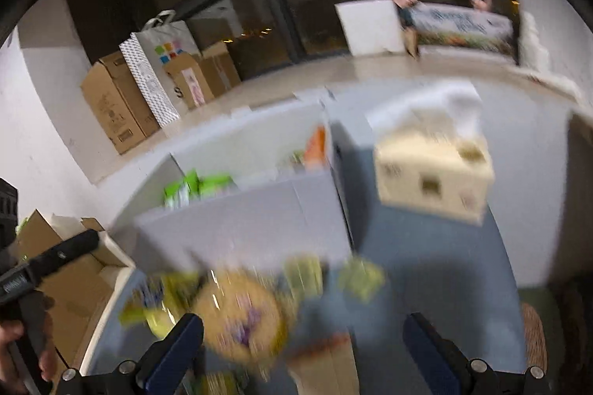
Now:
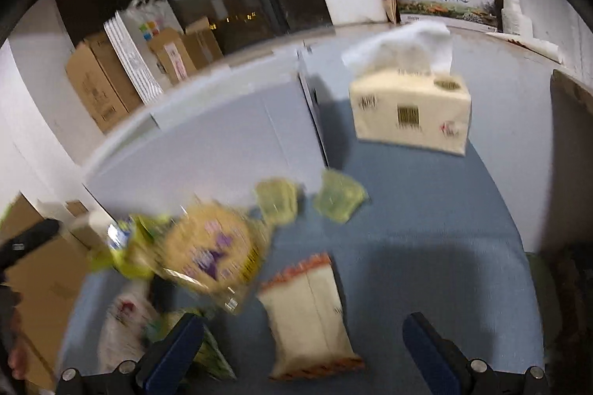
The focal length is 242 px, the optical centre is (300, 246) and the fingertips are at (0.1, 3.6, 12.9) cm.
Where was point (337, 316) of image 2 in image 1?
[355, 389]
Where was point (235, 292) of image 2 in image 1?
[266, 363]
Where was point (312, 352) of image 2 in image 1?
out of view
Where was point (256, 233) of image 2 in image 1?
[285, 309]
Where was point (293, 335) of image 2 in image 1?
out of view
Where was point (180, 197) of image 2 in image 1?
[208, 260]
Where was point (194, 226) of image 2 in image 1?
[226, 297]
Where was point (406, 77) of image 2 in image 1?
[431, 145]
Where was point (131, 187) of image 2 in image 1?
[158, 245]
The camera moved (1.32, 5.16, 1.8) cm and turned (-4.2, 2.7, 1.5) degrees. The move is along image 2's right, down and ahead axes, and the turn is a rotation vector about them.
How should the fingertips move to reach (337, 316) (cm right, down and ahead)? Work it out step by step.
In image 1: (355, 389)
Lens distortion: too large to triangulate
Depth by eye: about 14.6 cm
Right of the camera: about 2.4 cm
Down from the camera: about 4.4 cm
Offset = (right, down, depth) - fingertips = (2.4, 4.4, 14.6) - (0.1, 3.6, 12.9) = (2.3, 0.8, 1.7) cm
Is that point where the fingertips would close? maybe
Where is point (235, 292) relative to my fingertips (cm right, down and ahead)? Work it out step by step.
In image 1: (266, 363)
Lens distortion: too large to triangulate
Depth by eye: about 18.1 cm
Right of the camera: about -5.0 cm
Down from the camera: about 3.6 cm
Offset = (right, down, depth) - fingertips = (-5.0, 3.6, 18.1) - (0.1, 3.6, 12.9) = (-5.1, 0.0, 5.2) cm
Is that point where the fingertips would close? no
